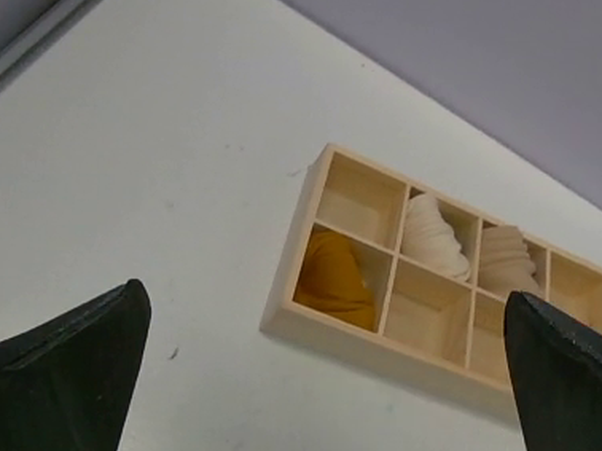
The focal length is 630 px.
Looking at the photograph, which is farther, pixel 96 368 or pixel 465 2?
pixel 465 2

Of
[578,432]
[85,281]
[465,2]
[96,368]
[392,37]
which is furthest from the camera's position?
[392,37]

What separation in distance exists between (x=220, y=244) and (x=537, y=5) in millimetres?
356

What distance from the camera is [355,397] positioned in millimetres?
489

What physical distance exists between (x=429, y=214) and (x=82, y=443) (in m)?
0.445

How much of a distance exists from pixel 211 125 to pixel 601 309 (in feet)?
1.320

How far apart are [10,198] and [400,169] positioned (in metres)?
0.345

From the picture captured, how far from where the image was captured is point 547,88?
61.1 cm

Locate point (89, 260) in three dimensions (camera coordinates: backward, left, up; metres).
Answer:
(-0.469, 0.154, -0.026)

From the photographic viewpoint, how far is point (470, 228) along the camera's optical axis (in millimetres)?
552

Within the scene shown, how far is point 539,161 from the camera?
0.685m

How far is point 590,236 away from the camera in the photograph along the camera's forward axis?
669 mm

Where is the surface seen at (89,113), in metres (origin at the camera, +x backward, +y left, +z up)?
(-0.525, 0.172, 0.092)

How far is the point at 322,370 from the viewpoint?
0.491 meters

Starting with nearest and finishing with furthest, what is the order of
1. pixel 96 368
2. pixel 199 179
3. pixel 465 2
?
pixel 96 368 < pixel 199 179 < pixel 465 2

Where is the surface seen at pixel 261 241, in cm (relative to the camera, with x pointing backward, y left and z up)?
(-52.6, 3.2, -1.3)

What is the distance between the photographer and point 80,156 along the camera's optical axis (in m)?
0.505

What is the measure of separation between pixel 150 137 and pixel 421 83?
30.3cm

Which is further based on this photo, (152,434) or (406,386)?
(406,386)

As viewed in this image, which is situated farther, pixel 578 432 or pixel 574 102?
pixel 574 102

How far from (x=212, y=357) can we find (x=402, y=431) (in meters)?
0.161

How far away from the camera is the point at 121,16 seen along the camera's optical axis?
0.583 meters

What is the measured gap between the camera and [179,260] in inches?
19.38
